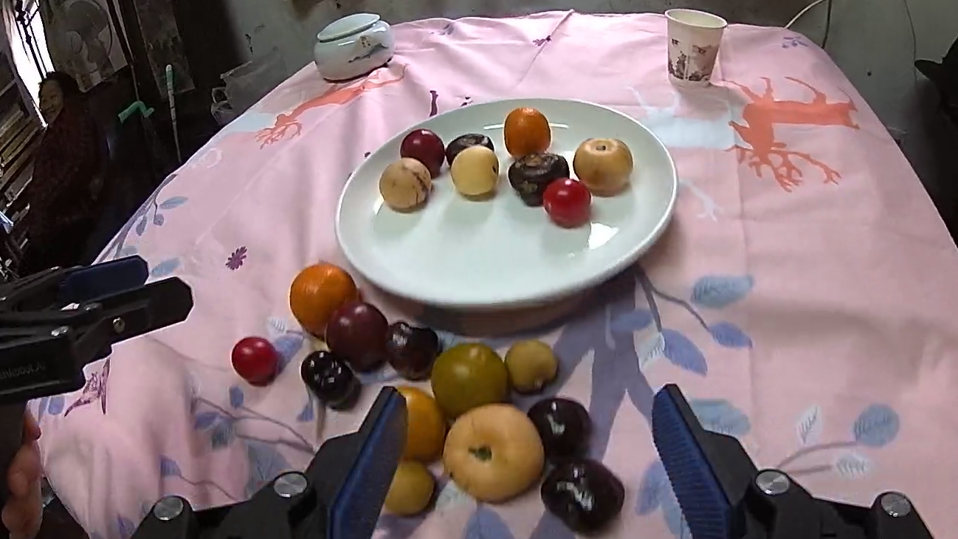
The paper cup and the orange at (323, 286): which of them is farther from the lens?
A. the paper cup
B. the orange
A. the paper cup
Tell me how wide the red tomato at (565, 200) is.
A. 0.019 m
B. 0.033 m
B. 0.033 m
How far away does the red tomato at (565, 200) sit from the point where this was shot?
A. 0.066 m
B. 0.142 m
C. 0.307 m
C. 0.307 m
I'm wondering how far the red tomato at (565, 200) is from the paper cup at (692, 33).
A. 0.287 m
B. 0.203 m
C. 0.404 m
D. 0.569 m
A. 0.287 m
